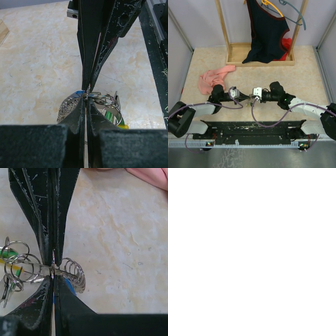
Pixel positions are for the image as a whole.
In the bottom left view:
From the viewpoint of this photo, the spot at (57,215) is 13.1 centimetres away.
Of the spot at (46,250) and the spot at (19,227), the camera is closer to the spot at (46,250).
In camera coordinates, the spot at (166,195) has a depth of 43.3 centimetres.
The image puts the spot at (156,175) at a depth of 40.6 centimetres.
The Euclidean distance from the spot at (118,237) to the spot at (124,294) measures 9.3 centimetres.
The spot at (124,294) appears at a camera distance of 31.6 centimetres.
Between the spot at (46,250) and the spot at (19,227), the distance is 15.7 centimetres.
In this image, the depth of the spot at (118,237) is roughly 34.7 centimetres.
